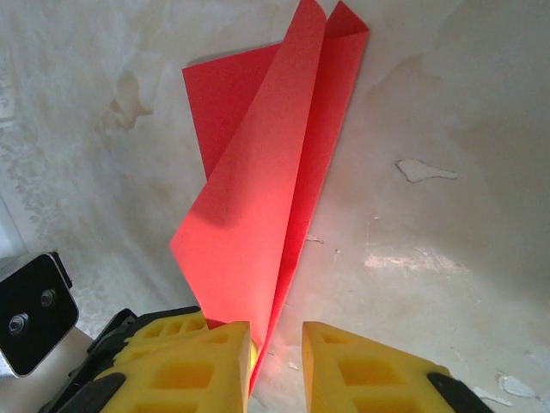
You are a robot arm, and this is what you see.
Query: Work out how far the surface at [9, 123] is from the camera's viewpoint.
Options: 36.4 centimetres | 19.5 centimetres
Result: 36.4 centimetres
Query: Work out how far the surface at [360, 267] is from the camera's viewpoint.
Options: 6.9 centimetres | 3.8 centimetres | 22.3 centimetres | 12.4 centimetres
Result: 12.4 centimetres
Query: Work out how far the surface at [471, 224] is from the camera's viewpoint.
Options: 17.7 centimetres | 2.6 centimetres | 4.9 centimetres | 9.3 centimetres
Result: 9.3 centimetres
Query: Work out how far the surface at [128, 278] is from the camera's viewpoint.
Options: 14.0 centimetres | 29.0 centimetres
Result: 29.0 centimetres
Query: Work out how far the surface at [186, 174] is from the camera's viewpoint.
Options: 17.5 centimetres | 33.1 centimetres
Result: 17.5 centimetres
Query: Work out how far the surface at [141, 343] is from the camera's viewpoint.
Options: 30.4 centimetres | 56.3 centimetres | 8.8 centimetres | 16.4 centimetres
Result: 16.4 centimetres
Query: How far back from the lens is the surface at [209, 342]?
Options: 4.6 centimetres | 7.7 centimetres
Result: 7.7 centimetres
Query: Compute the norm of the vector from the surface at [186, 174] to the surface at [128, 278].
Options: 16.0 centimetres | 8.2 centimetres
Result: 16.0 centimetres
